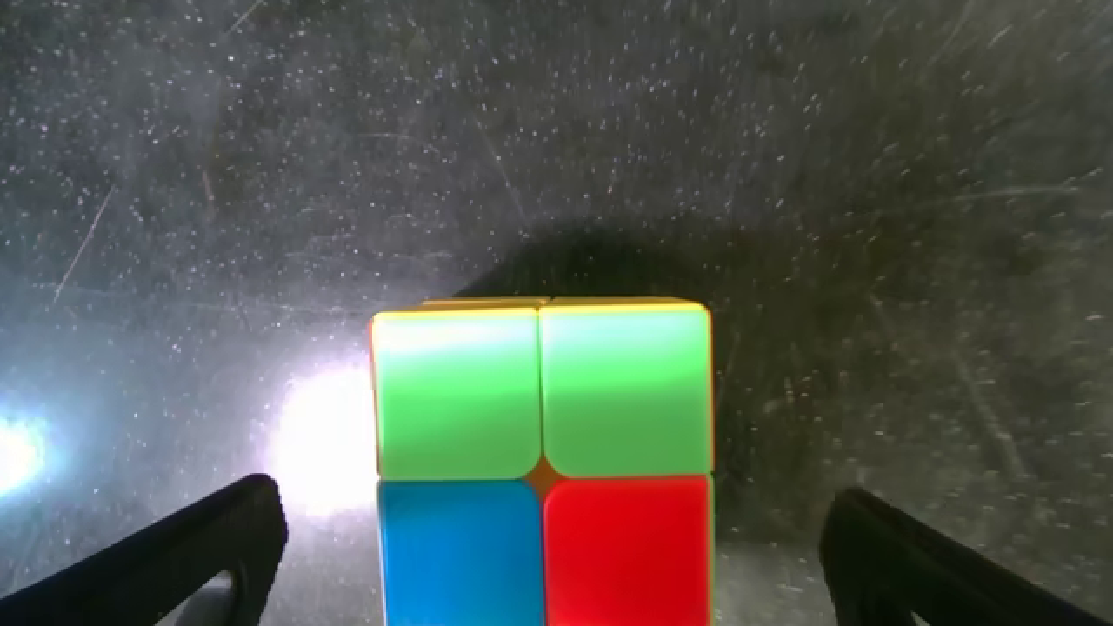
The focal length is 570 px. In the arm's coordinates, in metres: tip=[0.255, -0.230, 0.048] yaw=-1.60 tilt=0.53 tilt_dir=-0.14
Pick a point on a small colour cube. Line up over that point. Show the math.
Small colour cube: pixel (541, 459)
Where the gripper would land: (559, 488)
Gap right in the picture ≈ -0.003 m
Gap up in the picture ≈ 0.007 m
Picture right, in the arm's axes = (cos(yaw), sin(yaw)) = (cos(-1.60), sin(-1.60)) = (-0.029, -1.000)
Picture up, in the arm's axes = (-sin(yaw), cos(yaw)) = (1.000, -0.029)
Move = gap right × picture right + gap up × picture up = -0.003 × (-0.029, -1.000) + 0.007 × (1.000, -0.029) = (0.007, 0.003) m
New position = tip + move = (0.255, -0.230) + (0.007, 0.003) = (0.262, -0.227) m
Distance to move = √(0.007² + 0.003²) = 0.008 m
Already lined up (within 0.02 m)? 0.008 < 0.02, so yes
